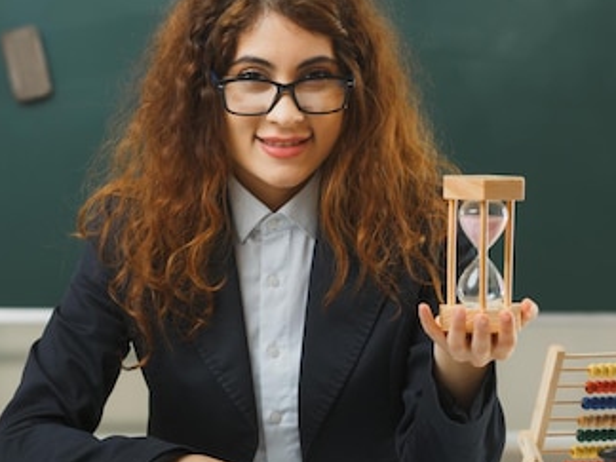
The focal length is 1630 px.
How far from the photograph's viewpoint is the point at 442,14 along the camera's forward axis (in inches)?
137

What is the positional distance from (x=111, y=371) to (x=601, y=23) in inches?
65.5

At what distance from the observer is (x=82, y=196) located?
3448 millimetres

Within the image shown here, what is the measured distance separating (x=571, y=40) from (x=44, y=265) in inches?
48.2

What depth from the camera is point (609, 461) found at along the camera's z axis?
1588 millimetres

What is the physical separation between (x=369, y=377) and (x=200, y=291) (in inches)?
10.2

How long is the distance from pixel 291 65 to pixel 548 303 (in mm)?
1458

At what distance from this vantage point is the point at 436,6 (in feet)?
11.4

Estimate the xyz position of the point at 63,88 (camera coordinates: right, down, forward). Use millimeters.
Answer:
(-522, -305, 3455)

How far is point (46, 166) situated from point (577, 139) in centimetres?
113

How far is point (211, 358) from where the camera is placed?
7.29ft

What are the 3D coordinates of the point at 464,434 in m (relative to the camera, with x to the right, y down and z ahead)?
(0.18, 0.24, 1.92)

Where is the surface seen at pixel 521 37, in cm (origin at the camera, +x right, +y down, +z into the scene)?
(46, -41, 349)

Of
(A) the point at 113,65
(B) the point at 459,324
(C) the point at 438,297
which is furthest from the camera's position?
(A) the point at 113,65

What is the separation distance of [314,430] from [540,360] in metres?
1.83

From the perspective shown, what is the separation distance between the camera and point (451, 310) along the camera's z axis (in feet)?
5.49

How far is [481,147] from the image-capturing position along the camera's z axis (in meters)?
3.48

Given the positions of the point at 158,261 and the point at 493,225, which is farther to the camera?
the point at 158,261

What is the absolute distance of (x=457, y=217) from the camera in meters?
1.85

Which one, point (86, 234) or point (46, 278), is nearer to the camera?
point (86, 234)

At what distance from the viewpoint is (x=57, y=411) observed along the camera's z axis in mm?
2127

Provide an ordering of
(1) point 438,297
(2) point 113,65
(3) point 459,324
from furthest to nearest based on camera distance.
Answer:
(2) point 113,65, (1) point 438,297, (3) point 459,324

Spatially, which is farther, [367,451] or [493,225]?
[367,451]
